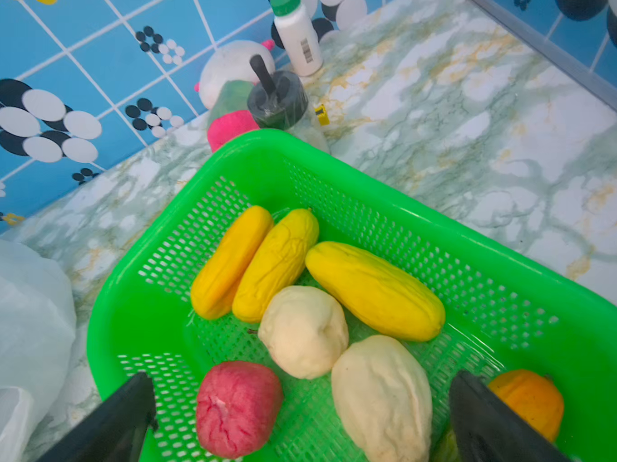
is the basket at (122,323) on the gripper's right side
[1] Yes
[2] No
2
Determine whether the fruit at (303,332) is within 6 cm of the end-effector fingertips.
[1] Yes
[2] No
2
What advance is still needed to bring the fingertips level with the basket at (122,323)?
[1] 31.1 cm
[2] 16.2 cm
2
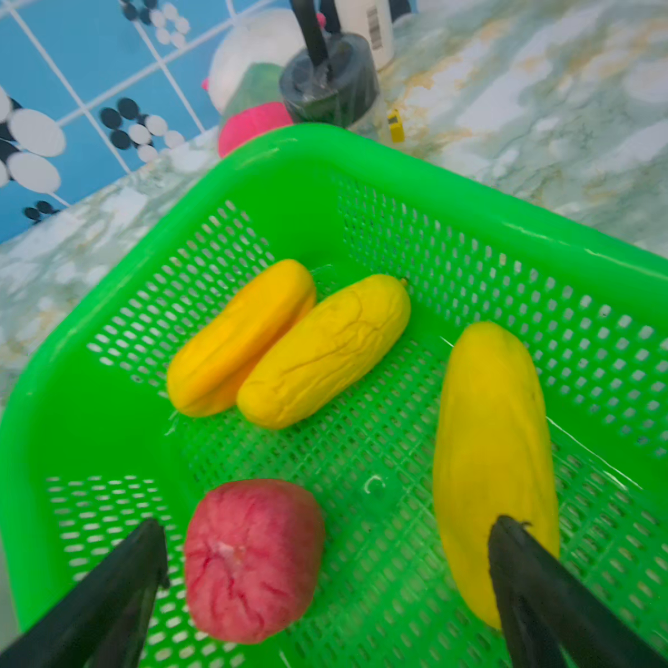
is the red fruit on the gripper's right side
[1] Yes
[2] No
2
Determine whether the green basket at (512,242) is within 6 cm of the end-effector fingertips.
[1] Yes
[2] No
2
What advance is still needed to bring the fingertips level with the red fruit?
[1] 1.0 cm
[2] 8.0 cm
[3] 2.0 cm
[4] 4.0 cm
4
